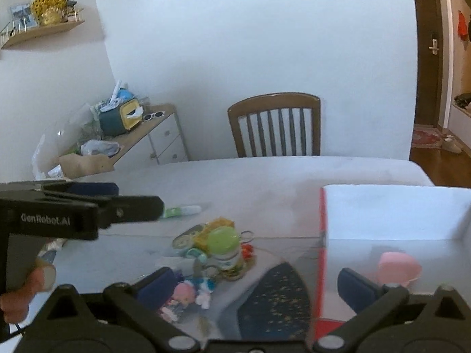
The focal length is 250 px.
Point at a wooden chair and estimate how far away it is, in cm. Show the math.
Pixel: (275, 125)
Endpoints: (229, 125), (321, 123)
Size in the image = √((321 − 229)² + (125 − 123)²) = 92 px
Real size ≈ 45.3 cm
Distance from the camera = focal length × real size ÷ size in the image = 250 × 45.3 ÷ 92 = 123.1 cm
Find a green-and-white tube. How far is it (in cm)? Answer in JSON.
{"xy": [182, 211], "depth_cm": 52.2}
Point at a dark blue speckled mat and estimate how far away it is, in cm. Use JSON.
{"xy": [277, 302], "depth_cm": 34.4}
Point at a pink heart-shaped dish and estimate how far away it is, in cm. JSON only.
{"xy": [399, 268], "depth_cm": 32.2}
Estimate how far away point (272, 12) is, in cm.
88.9
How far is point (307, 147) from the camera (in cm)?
130.2
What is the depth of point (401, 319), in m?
0.076
